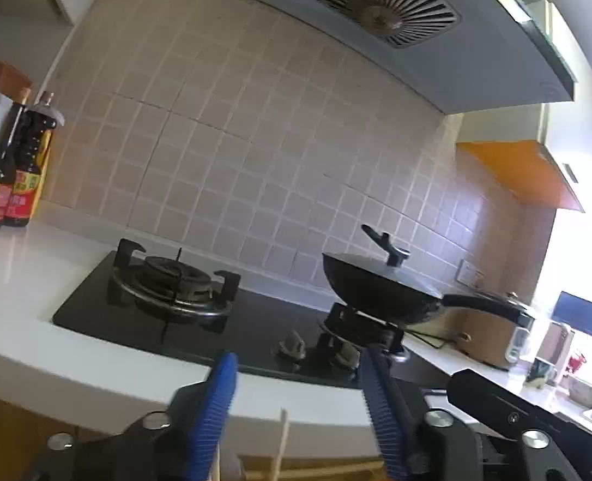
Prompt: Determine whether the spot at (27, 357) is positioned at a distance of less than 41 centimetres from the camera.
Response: Yes.

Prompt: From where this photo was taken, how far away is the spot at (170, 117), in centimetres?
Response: 75.0 centimetres.

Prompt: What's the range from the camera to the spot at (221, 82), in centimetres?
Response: 77.9 centimetres.

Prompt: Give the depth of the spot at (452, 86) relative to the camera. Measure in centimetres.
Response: 87.6 centimetres.

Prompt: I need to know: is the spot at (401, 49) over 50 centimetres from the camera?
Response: Yes.

